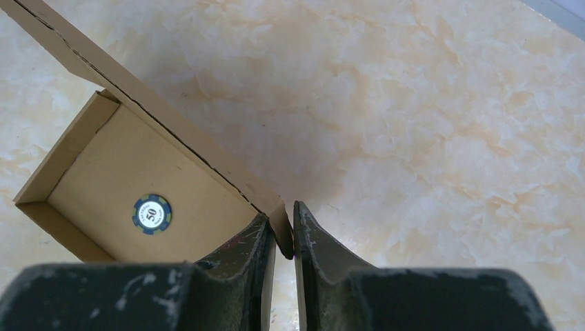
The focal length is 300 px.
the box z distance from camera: 29.4 centimeters.
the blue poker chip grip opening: 3.9 centimeters.
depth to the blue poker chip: 29.4 centimeters.
